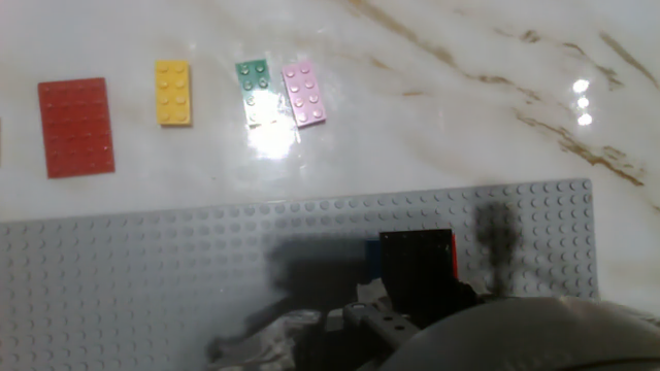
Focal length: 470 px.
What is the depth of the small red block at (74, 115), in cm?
23.7
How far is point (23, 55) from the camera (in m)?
0.234
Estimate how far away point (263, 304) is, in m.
0.248
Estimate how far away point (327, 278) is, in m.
0.252
